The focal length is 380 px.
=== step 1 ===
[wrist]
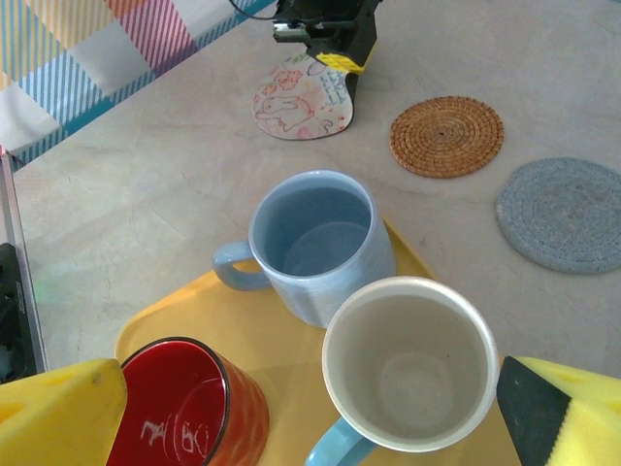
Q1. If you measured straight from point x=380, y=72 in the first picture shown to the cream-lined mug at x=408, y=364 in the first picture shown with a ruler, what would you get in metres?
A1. 0.342

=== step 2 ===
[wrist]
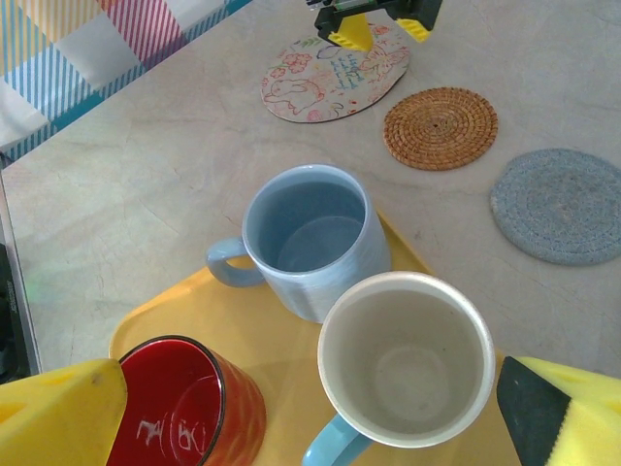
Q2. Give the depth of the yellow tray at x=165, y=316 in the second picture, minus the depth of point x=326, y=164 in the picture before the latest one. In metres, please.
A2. -0.055

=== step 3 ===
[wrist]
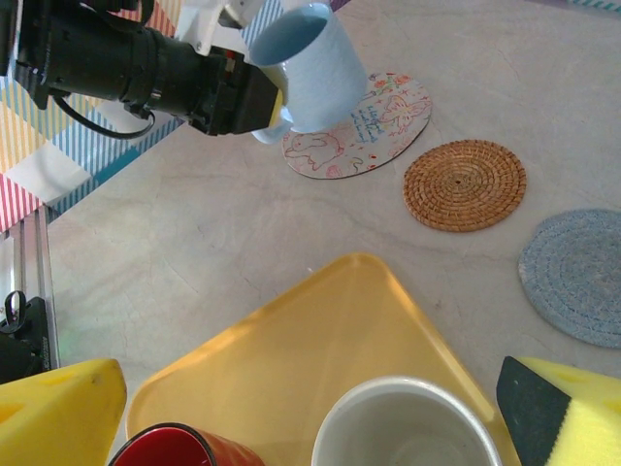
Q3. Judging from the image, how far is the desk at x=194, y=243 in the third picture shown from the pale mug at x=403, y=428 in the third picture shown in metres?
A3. 0.308

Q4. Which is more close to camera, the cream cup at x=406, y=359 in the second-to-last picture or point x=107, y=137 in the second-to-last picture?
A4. cream cup at x=406, y=359 in the second-to-last picture

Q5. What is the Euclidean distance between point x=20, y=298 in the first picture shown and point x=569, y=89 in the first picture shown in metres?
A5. 0.613

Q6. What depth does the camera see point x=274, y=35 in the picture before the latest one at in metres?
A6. 0.540

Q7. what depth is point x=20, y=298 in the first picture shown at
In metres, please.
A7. 0.419

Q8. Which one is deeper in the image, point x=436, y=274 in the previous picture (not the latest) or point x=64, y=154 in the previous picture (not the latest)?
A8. point x=64, y=154 in the previous picture (not the latest)

